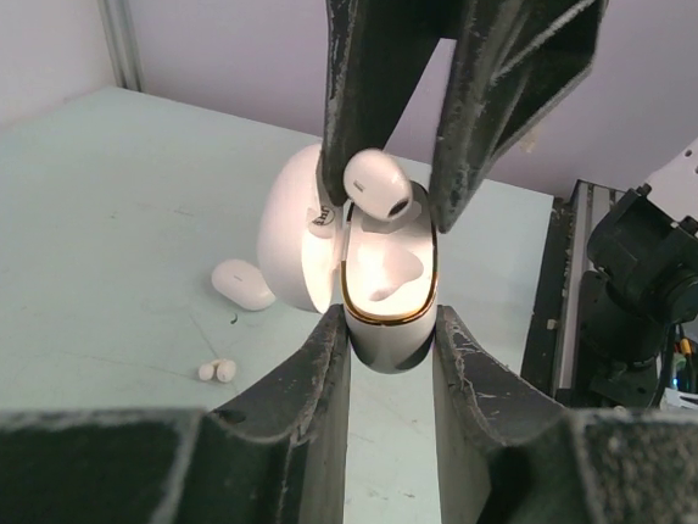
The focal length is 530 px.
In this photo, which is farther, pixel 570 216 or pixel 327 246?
pixel 570 216

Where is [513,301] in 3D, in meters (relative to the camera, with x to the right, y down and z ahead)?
(0.165, 0.040, 0.510)

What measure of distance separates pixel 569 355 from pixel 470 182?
37.8 centimetres

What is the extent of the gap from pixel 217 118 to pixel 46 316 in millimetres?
414

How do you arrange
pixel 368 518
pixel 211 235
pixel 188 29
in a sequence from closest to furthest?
pixel 368 518
pixel 211 235
pixel 188 29

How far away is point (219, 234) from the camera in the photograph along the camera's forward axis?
0.574m

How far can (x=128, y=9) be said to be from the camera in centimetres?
82.3

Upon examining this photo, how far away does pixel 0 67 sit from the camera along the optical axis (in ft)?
2.324

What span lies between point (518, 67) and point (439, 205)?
4.0cm

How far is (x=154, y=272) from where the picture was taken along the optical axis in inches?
20.55

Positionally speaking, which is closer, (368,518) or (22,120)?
(368,518)

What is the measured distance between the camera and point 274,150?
28.43 inches

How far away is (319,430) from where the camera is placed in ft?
0.240

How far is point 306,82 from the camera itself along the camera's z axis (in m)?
0.778

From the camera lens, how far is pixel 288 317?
1.580 feet

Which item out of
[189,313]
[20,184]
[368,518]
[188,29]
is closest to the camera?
[368,518]

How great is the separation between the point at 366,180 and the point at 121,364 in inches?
14.63

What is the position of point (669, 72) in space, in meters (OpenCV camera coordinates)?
(0.382, -0.226, 0.580)

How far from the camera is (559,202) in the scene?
0.676m

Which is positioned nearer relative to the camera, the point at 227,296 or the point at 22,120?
the point at 227,296

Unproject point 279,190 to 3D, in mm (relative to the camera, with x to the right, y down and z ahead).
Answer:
(-15, -16, 121)

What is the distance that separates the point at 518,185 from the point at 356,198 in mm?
662

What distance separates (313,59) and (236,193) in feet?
0.820
